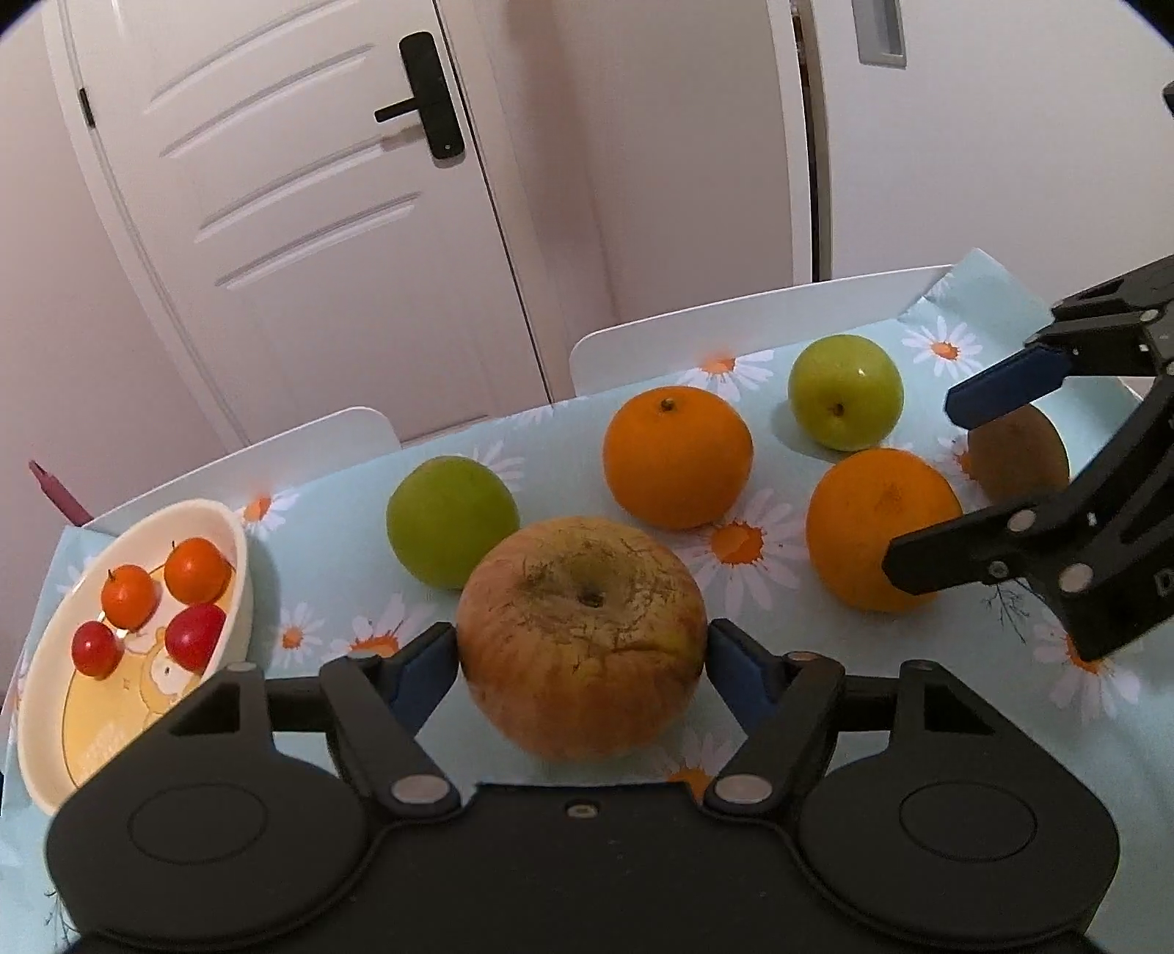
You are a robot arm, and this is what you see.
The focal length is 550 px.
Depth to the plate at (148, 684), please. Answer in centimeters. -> 20.6 centimeters
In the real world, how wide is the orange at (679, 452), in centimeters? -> 5.9 centimeters
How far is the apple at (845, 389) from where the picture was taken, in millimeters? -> 208 millimeters
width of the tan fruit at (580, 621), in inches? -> 2.5 inches
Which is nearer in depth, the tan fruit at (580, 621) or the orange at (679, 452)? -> the tan fruit
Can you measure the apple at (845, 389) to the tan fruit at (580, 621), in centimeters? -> 15.7 centimeters
